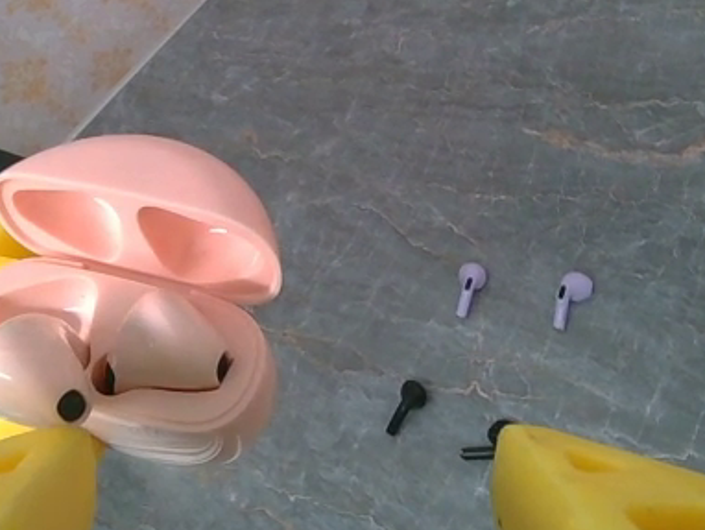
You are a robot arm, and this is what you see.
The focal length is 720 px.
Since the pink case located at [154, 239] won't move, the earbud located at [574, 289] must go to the left in the image to meet it.
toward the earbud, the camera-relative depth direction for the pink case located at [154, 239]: farther
